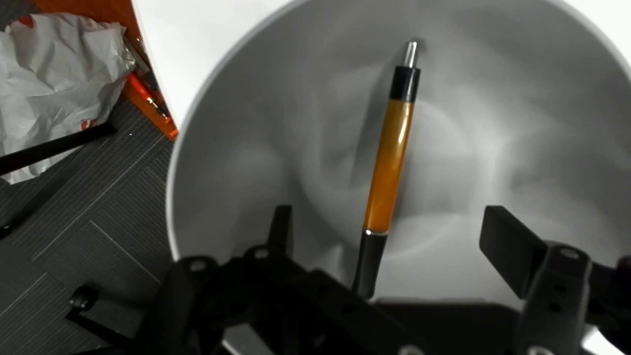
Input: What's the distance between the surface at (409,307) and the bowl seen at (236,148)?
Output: 9 centimetres
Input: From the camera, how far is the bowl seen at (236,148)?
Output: The depth is 14 centimetres.
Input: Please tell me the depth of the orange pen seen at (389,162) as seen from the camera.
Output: Approximately 17 centimetres.
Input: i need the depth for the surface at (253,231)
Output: Depth: 16 centimetres.
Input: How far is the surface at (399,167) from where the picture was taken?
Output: About 17 centimetres.
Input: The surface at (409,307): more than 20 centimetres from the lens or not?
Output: No
